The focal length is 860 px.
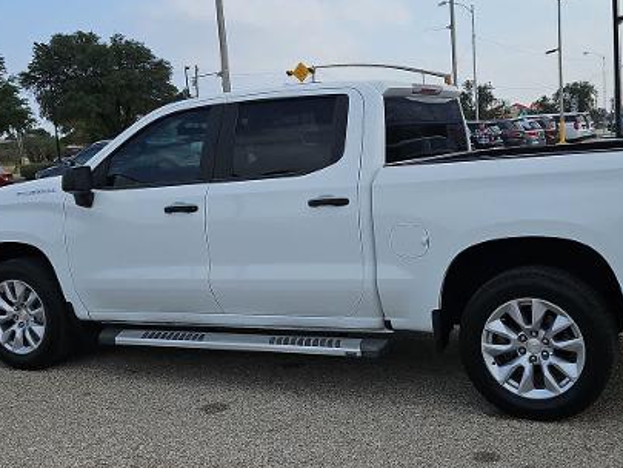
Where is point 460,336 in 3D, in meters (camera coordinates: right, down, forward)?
(0.80, 0.55, 4.57)

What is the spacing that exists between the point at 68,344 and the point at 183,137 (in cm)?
175

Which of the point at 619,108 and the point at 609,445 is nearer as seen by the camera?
the point at 609,445

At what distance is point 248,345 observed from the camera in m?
5.11

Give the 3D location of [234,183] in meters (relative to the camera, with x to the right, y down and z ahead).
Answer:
(-0.46, -0.30, 5.23)

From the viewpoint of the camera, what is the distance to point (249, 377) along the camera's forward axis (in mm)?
5671

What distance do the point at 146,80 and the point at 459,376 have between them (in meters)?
64.5

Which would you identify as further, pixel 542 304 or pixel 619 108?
pixel 619 108

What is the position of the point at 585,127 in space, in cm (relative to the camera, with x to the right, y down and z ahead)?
(1450, -567, 4454)

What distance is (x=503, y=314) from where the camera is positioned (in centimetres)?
444

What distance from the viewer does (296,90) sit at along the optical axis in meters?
5.19

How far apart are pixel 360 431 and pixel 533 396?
0.93 metres

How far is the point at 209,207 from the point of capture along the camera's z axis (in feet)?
17.3

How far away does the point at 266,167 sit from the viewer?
519cm

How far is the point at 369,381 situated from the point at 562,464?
173cm

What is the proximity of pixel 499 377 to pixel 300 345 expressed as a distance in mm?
1168

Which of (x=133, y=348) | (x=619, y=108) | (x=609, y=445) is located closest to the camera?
(x=609, y=445)

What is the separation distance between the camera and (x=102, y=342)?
5.82 meters

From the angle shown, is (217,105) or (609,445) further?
(217,105)

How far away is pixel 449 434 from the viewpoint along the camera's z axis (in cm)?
439

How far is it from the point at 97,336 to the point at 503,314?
3.20 meters

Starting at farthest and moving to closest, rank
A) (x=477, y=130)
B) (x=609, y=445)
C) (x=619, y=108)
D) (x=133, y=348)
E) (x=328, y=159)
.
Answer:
1. (x=477, y=130)
2. (x=619, y=108)
3. (x=133, y=348)
4. (x=328, y=159)
5. (x=609, y=445)

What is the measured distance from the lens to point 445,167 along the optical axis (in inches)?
178
